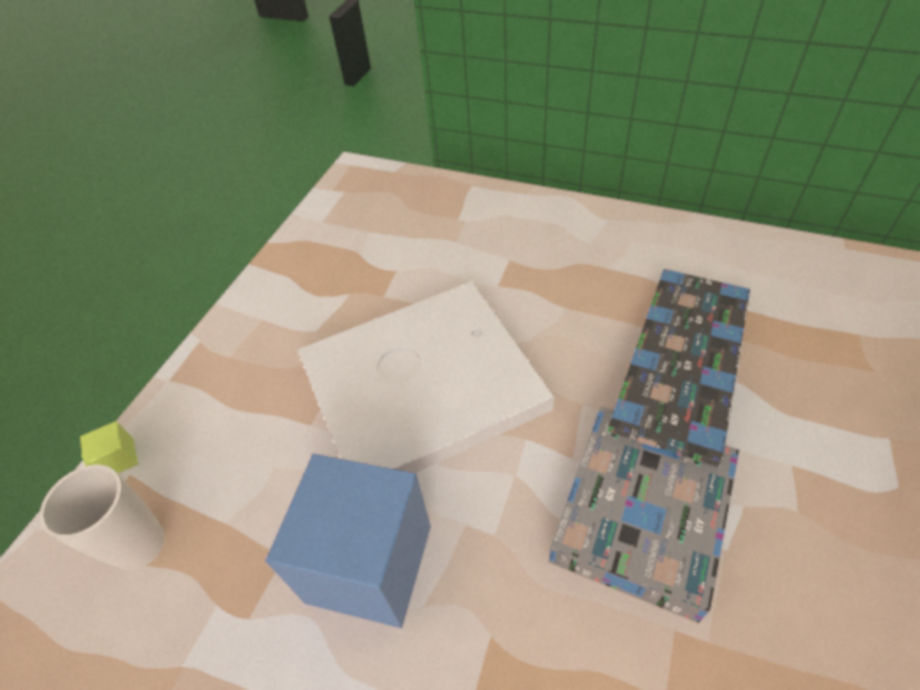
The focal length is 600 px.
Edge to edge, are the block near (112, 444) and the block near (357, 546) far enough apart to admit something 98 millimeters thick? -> yes
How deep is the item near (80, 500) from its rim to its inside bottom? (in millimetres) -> 65 millimeters
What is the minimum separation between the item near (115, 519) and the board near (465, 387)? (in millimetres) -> 122 millimeters
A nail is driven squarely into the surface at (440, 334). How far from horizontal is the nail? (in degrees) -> 90°
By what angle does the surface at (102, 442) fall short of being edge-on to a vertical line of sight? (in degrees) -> 90°
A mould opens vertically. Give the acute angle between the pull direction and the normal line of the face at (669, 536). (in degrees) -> 0°
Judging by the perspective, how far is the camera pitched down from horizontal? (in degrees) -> 51°
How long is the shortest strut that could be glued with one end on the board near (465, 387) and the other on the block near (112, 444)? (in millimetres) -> 135 millimeters
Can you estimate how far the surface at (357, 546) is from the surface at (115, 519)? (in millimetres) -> 150 millimeters
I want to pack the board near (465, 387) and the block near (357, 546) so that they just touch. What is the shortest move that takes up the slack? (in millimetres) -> 8 millimeters
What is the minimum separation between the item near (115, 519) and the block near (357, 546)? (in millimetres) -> 103 millimeters
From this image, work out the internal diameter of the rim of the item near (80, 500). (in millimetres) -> 41 millimeters
